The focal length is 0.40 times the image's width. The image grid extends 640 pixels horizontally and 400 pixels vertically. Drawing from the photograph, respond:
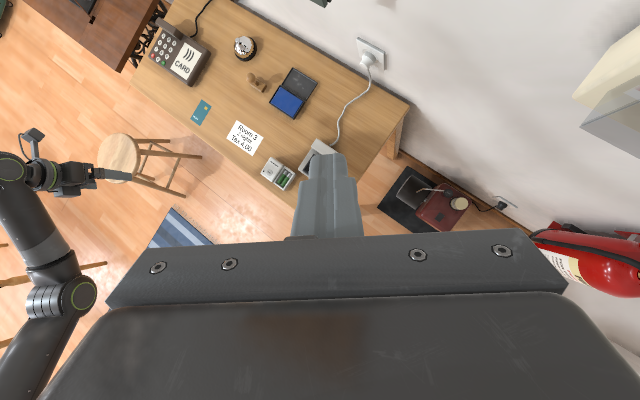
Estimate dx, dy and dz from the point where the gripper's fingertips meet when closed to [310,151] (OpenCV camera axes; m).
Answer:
(-0.036, -0.139, 0.716)

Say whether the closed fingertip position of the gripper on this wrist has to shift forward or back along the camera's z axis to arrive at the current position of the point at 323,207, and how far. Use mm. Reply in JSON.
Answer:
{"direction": "back", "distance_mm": 49}

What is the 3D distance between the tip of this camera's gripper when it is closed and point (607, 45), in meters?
0.407

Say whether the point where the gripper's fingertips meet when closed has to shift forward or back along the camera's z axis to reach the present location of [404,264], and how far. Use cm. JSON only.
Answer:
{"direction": "back", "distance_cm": 9.5}

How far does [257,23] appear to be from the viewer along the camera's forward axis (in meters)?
0.958

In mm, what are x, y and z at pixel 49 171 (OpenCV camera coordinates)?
(-554, -58, 553)

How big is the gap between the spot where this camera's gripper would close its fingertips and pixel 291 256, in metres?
0.096

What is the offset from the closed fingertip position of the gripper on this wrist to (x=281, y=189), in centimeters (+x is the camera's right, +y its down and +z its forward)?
(-13.7, -1.7, 75.7)

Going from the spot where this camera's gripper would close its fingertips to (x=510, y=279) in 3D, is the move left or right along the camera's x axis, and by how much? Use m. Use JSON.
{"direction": "right", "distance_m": 0.038}

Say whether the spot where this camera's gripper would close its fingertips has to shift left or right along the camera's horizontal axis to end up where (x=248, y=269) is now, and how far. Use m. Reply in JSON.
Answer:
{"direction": "left", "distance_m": 0.025}

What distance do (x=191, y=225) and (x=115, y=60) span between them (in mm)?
1092

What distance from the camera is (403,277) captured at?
0.212ft

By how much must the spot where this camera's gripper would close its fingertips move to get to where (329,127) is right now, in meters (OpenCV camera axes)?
(0.026, -0.218, 0.721)

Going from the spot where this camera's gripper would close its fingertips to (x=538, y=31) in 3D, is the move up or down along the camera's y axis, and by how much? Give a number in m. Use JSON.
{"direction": "up", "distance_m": 0.206}

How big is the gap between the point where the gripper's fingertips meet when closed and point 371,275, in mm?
104

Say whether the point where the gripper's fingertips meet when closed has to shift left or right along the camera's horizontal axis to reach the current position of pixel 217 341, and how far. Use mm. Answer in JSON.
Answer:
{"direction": "left", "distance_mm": 27}

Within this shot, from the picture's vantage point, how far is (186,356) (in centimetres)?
5.4

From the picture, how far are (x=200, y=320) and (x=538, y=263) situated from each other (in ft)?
0.260

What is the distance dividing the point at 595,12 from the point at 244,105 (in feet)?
2.912

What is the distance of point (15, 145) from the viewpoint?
2.395 metres
